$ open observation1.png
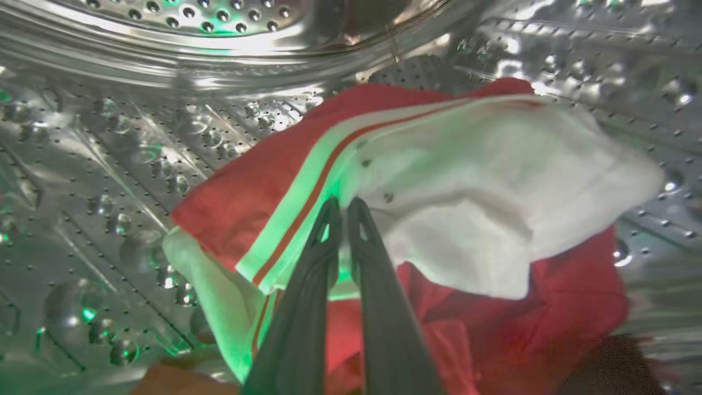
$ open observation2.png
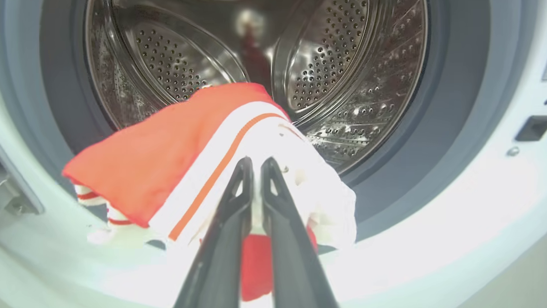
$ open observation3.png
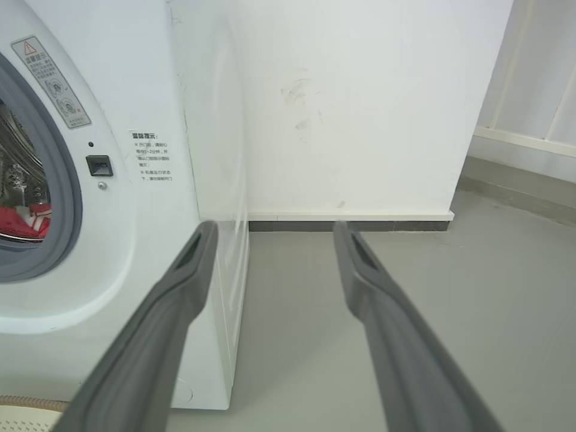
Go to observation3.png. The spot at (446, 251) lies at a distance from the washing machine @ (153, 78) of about 97.2 centimetres.
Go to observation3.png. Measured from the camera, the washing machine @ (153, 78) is 23.3 centimetres away.
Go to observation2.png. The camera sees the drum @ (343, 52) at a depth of 53.9 centimetres.
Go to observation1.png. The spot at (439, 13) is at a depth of 24.5 centimetres.
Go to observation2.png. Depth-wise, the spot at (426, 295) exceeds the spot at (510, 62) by 17.2 centimetres.
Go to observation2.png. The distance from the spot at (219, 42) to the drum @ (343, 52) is 26.6 centimetres.
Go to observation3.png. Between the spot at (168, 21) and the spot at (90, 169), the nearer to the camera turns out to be the spot at (168, 21).
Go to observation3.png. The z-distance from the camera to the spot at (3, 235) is 43.6 centimetres.
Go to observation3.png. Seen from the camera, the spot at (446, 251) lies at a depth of 95.7 centimetres.
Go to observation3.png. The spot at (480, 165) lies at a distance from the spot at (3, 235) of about 167.8 centimetres.
